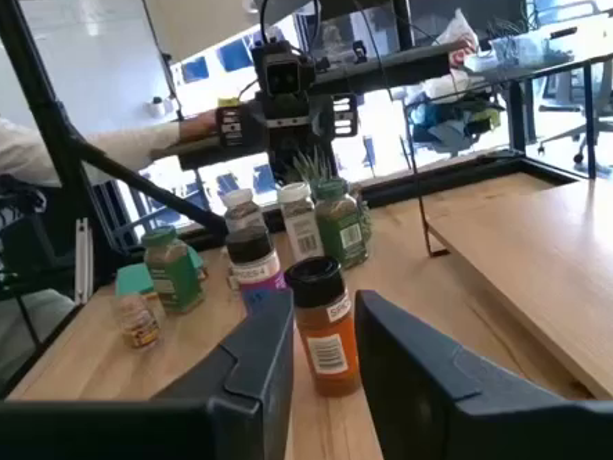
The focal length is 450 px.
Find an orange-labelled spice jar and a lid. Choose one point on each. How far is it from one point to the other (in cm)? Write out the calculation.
Orange-labelled spice jar: at (323, 299), depth ≈ 32.4 cm
Lid: at (249, 243), depth ≈ 44.9 cm
Gap in the image plane ≈ 7.3 cm
Depth gap = 44.9 - 32.4 = 12.5 cm
Straight-line distance = √(gap in the image plane² + depth gap²) = √(7.3² + 12.5²) = 14.5 cm
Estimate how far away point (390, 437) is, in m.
0.080
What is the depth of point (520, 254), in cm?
39.3
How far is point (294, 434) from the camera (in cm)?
32.8
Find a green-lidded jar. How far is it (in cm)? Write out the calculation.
Location: (169, 261)
Edges: (152, 277), (191, 264)
Apparent span = √((191 - 152)² + (277 - 264)²) = 41 px
Real span ≈ 5.0 cm
Distance from the camera = focal length × real span / apparent span = 450 × 5.0 / 41 = 54.9 cm
